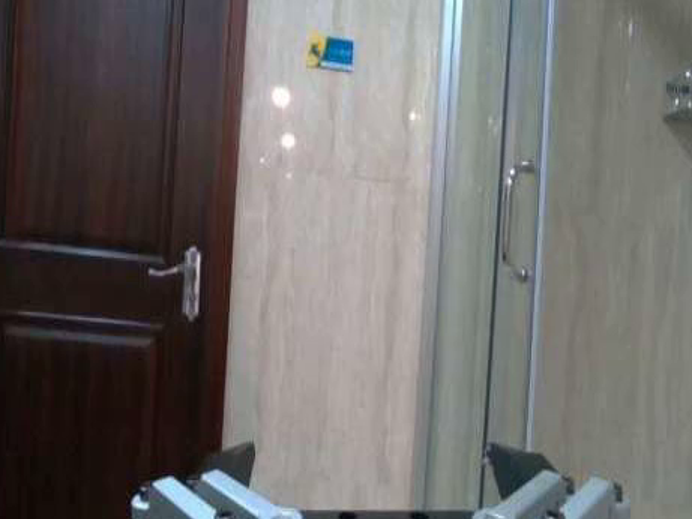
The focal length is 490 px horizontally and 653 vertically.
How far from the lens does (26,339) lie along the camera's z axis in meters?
1.323

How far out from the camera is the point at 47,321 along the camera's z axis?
1.332m

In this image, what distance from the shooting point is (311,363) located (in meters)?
1.323

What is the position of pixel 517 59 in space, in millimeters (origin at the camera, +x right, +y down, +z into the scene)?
(349, -305, 997)

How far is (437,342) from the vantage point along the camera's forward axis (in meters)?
1.344

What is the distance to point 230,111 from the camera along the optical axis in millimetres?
1309

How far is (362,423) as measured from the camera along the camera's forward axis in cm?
133.6

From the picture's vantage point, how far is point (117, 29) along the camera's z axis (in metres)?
1.399

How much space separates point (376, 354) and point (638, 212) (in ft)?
2.896

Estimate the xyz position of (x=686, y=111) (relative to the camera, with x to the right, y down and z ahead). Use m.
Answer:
(1.045, -0.338, 1.488)

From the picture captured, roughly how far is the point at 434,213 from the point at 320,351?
432 millimetres

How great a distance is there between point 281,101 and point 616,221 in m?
1.038

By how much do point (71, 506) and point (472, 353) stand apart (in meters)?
1.173

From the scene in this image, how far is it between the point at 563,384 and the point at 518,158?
2.294 feet

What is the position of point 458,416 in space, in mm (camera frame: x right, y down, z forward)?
(322, 335, 1358)

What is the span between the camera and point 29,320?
132.6 cm

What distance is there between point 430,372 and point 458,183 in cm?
40.8

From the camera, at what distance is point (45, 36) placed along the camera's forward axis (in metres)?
1.373
